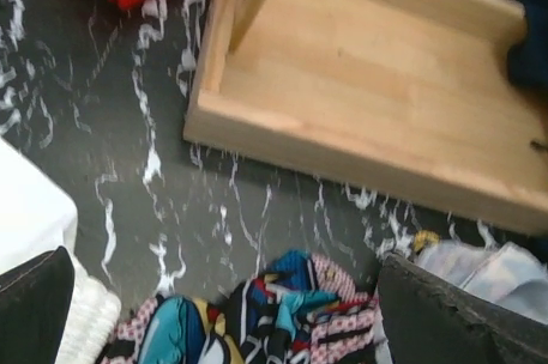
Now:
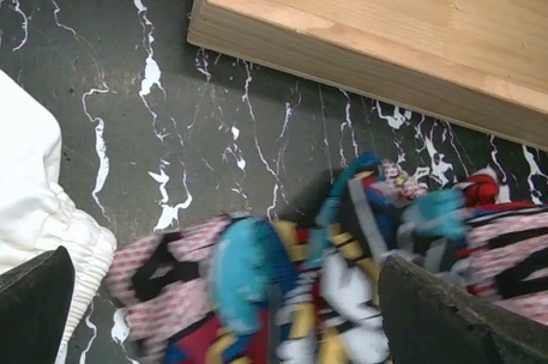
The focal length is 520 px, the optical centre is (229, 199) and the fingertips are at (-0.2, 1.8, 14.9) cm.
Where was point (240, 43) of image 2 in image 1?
[226, 139]
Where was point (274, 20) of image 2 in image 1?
[252, 121]
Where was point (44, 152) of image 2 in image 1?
[64, 228]
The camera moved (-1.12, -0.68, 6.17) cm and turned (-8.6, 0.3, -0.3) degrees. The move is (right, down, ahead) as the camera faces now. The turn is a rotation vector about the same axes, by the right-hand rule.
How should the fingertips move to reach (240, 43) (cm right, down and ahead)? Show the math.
In image 1: (226, 139)
Lens distortion: small
Without the rotation = (226, 139) rotated by (8.6, -0.3, 0.3) degrees = (224, 58)
Shift in x = 224 − 240 = -16 px
Pixels from centre = 224 − 229 = -5 px
Depth = (focal length × move right − pixels from centre × move ahead) / shift = (520 × (-1.12) − (-5) × 6.17) / (-16) = (-582.4 − (-30.85)) / (-16) = -551.55 / (-16) = 34.5 cm
Right of the camera = (x − centre x) × depth / focal length = (240 − 229) × 34.5 / 520 = 0.7 cm
Down from the camera = (y − centre y) × depth / focal length = (43 − 199) × 34.5 / 520 = -10.3 cm
Offset = (right, down, depth) − fingertips = (0.7, -10.3, 34.5) − (-0.2, 1.8, 14.9) = (0.9, -12.1, 19.6) cm
Would the fingertips close on that exact spot? no
